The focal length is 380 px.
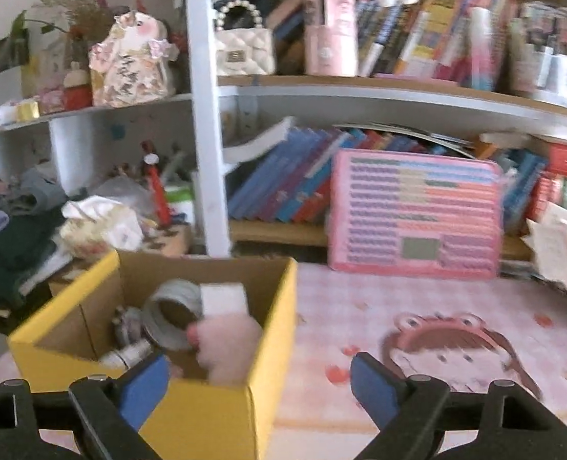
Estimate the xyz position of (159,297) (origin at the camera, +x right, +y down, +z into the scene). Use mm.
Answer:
(-146, 78, 430)

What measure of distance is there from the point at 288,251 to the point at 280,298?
0.394m

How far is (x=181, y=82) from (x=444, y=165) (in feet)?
1.720

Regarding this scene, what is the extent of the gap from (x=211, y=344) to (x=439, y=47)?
2.079 feet

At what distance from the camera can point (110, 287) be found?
1.503 feet

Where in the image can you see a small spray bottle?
(129, 355)

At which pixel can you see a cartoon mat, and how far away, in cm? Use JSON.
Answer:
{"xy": [449, 347], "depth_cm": 45.9}

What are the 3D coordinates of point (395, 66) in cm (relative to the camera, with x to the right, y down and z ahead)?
(21.0, -30.6, 64.4)

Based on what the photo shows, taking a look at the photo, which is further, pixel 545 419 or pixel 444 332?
pixel 444 332

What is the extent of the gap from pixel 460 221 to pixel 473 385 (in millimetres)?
332

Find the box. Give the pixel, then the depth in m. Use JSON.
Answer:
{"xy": [219, 419], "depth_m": 0.258}

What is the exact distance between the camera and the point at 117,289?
471mm

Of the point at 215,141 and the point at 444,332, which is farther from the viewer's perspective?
the point at 215,141

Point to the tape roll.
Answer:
(173, 311)

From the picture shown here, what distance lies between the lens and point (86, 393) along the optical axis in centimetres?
7.6

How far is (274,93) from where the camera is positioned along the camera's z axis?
2.430ft

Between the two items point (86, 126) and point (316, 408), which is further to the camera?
point (86, 126)

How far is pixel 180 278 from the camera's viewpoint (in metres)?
0.468

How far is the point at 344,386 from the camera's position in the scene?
0.402 m

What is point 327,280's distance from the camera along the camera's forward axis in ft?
2.096

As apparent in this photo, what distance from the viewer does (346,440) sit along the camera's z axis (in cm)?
32.8
